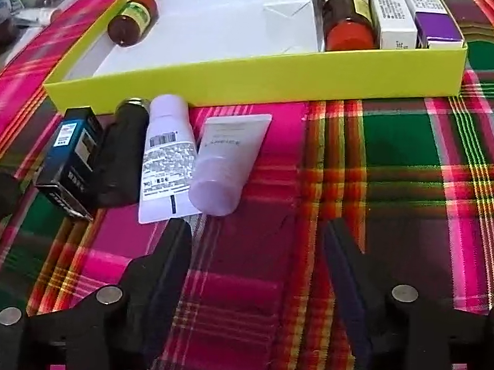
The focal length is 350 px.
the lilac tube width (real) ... 2.7 centimeters
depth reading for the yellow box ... 19.3 centimeters
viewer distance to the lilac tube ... 15.2 centimeters
